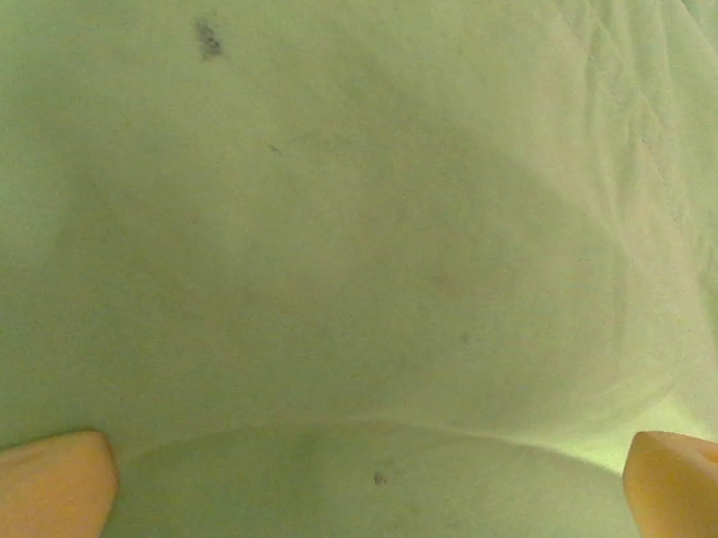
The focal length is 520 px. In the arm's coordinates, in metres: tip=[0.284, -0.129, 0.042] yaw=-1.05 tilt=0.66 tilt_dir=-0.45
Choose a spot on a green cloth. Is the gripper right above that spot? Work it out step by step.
Green cloth: pixel (368, 237)
Going straight down, the gripper lands at: (314, 422)
Offset right in the picture ≈ 0.014 m
Offset up in the picture ≈ 0.039 m
Picture right, in the arm's axes = (cos(yaw), sin(yaw)) = (cos(-1.05), sin(-1.05)) = (0.498, -0.867)
Picture up, in the arm's axes = (-sin(yaw), cos(yaw)) = (0.867, 0.498)
Move = offset right × picture right + offset up × picture up = 0.014 × (0.498, -0.867) + 0.039 × (0.867, 0.498) = (0.041, 0.007) m
New position = tip + move = (0.284, -0.129) + (0.041, 0.007) = (0.325, -0.122) m
Distance to move = √(0.041² + 0.007²) = 0.042 m
Lined up (within 0.02 m)? 0.042 ≥ 0.02, so no
